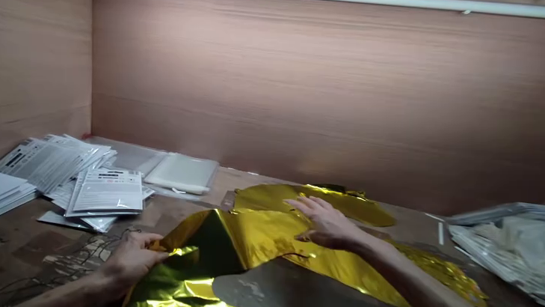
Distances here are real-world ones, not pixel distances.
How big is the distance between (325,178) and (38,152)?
0.73 meters

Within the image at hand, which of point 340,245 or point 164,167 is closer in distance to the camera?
point 340,245

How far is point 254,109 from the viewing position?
0.62 meters

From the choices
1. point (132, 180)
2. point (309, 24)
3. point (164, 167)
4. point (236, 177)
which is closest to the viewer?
point (132, 180)

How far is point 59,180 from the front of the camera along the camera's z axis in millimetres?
383

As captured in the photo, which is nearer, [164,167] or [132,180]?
[132,180]

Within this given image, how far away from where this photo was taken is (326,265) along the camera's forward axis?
0.46 metres

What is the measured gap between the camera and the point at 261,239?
1.490 ft

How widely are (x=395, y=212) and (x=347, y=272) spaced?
1.150 ft

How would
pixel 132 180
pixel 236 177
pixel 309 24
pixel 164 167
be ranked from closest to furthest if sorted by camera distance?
pixel 132 180 < pixel 309 24 < pixel 164 167 < pixel 236 177

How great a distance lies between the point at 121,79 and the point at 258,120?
42.0 cm

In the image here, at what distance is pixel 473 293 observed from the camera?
530 millimetres

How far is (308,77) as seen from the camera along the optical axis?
1.894ft

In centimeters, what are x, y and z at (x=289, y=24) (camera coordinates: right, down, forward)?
(3.5, -36.8, 50.6)

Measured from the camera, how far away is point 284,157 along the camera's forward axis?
0.71m

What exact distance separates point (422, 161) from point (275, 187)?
14.22 inches

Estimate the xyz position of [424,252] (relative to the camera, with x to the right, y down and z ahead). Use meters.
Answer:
(0.280, 0.254, 0.608)

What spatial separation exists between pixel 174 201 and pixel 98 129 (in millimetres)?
451

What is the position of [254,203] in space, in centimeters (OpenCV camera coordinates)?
(-4.7, 15.1, 56.7)

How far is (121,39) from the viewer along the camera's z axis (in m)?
0.49

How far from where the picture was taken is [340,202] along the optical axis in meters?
0.71

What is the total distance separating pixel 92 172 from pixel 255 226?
373 millimetres

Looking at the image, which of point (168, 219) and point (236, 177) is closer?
point (168, 219)
